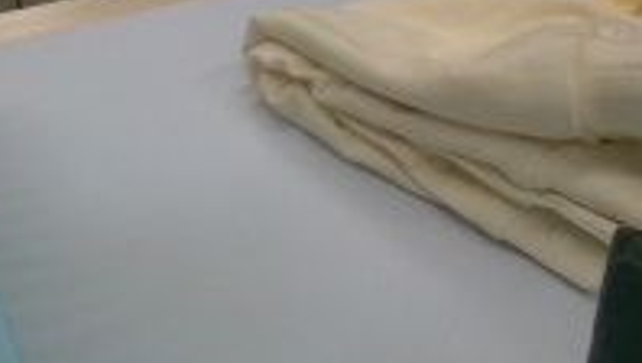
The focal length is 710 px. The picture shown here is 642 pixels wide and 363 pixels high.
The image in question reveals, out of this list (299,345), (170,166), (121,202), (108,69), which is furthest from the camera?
(108,69)

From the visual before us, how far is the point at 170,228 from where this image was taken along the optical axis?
0.883 ft

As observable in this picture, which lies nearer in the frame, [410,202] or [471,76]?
[471,76]

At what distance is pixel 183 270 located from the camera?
251 millimetres

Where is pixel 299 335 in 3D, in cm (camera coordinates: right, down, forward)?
(-0.7, 5.0, 23.0)

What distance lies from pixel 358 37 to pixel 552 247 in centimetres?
11.9

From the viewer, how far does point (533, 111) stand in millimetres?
249

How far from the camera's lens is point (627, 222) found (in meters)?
0.246

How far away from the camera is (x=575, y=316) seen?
24.9 centimetres

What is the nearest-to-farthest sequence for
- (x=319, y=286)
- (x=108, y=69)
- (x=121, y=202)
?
1. (x=319, y=286)
2. (x=121, y=202)
3. (x=108, y=69)

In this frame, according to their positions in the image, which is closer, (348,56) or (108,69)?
(348,56)

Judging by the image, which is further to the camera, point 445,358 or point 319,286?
point 319,286

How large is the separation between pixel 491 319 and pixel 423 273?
0.028m

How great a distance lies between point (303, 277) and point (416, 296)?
39 millimetres

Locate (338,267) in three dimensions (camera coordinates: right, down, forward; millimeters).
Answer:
(6, 31, 258)

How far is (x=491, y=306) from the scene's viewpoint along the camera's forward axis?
9.79 inches

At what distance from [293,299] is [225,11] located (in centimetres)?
25.1

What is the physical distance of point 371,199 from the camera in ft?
0.963

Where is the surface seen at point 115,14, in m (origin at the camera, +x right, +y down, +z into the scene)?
(-0.143, -0.117, 0.479)

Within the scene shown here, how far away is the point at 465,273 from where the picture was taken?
26.1 centimetres

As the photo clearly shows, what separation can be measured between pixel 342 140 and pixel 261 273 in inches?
3.20

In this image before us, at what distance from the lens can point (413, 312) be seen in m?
0.244

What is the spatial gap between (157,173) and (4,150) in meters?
0.075
